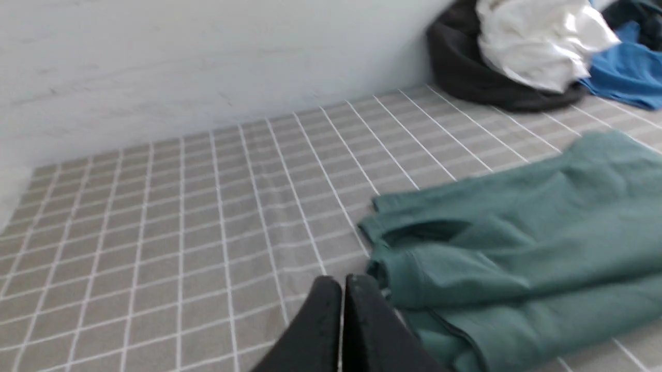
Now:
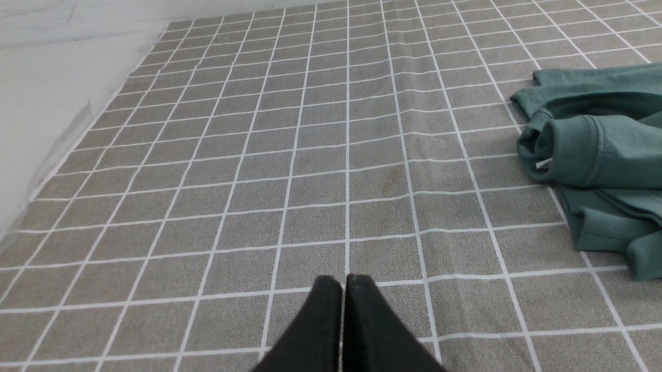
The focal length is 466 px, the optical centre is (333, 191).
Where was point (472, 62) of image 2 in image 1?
[324, 190]
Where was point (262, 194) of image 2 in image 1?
[155, 356]
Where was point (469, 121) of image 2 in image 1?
[329, 251]
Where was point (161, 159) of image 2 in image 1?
[46, 333]
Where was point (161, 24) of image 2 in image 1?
[25, 170]
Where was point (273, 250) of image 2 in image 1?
out of view
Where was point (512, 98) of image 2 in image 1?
[359, 226]
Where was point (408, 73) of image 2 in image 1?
[274, 206]
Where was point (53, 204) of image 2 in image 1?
out of view
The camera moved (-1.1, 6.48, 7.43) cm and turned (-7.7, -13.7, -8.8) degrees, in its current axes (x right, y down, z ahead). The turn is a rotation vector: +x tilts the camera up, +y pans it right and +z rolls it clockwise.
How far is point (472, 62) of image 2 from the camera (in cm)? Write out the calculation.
Match in image 1: (324, 190)
Lens distortion: small
Corrected for the turn = (324, 190) rotated by (7.7, 13.7, 8.8) degrees = (443, 133)
Shift in y = 133 - 62 = 71 px
Pixels from centre = 133 - 191 = -58 px
Depth = (focal length × move down - pixels from centre × move ahead) / shift = (466 × 6.48 - (-58) × 7.43) / 71 = (3019.68 - (-430.94)) / 71 = 3450.62 / 71 = 48.6 cm
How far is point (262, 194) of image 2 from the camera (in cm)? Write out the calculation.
Match in image 1: (155, 356)
Lens distortion: small
Corrected for the turn = (155, 356) rotated by (7.7, 13.7, 8.8) degrees = (261, 262)
Shift in y = 262 - 194 = 68 px
Pixels from centre = 262 - 191 = 71 px
Depth = (focal length × move down - pixels from centre × move ahead) / shift = (466 × 6.48 - 71 × 7.43) / 68 = (3019.68 - 527.53) / 68 = 2492.15 / 68 = 36.6 cm
